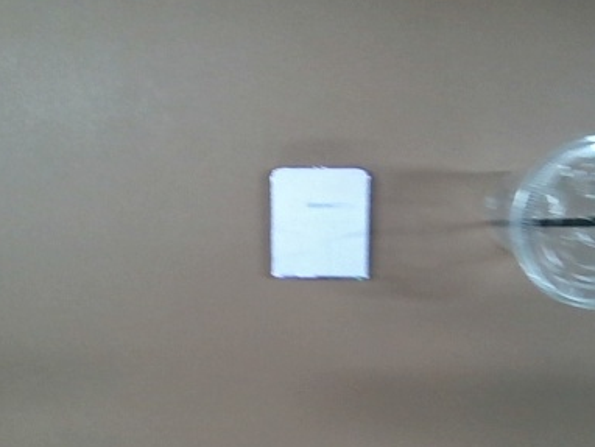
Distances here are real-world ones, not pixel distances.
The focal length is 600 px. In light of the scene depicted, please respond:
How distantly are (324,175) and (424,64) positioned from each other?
11.4 cm

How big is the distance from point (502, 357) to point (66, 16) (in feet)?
1.435

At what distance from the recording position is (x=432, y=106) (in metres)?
0.473

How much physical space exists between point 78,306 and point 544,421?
0.402 meters

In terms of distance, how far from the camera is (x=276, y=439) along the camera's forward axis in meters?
0.500

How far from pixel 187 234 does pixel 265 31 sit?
0.167 m

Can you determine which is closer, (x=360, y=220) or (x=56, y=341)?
(x=360, y=220)

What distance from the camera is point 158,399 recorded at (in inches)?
19.75

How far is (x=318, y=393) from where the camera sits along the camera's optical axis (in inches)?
19.50

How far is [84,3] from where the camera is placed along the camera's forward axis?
1.572ft

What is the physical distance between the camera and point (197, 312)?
49.4 cm

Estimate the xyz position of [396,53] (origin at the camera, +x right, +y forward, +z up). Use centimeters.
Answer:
(7.6, 47.1, 12.8)

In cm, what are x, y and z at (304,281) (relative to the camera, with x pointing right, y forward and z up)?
(0.6, 48.8, -4.7)

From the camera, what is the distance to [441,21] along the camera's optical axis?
46.7cm

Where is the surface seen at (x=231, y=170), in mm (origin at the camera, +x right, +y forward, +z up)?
(-52, 484, 41)

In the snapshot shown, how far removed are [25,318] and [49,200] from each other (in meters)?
0.101

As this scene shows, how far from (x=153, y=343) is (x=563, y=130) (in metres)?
0.369

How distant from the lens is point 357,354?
49.1 cm

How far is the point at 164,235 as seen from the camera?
19.31 inches
